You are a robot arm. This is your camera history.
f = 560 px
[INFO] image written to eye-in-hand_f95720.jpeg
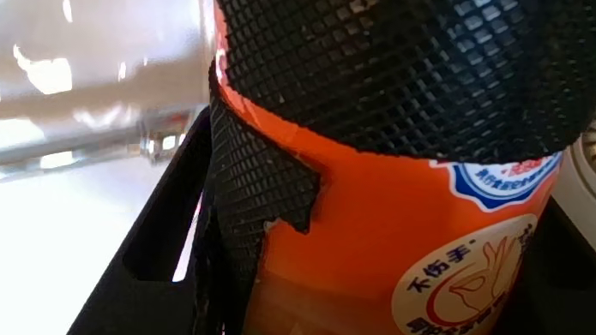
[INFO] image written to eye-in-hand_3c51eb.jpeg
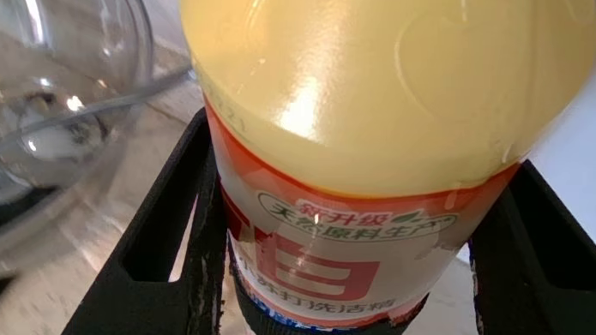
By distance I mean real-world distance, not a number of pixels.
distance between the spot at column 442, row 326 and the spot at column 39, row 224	198 mm
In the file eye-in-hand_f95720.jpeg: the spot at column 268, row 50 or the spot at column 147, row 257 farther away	The spot at column 147, row 257
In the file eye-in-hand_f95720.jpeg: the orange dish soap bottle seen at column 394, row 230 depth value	73 mm
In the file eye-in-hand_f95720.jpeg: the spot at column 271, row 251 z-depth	82 mm
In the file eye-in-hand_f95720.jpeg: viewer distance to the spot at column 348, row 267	78 mm
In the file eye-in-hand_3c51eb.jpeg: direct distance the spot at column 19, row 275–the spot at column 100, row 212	47 mm
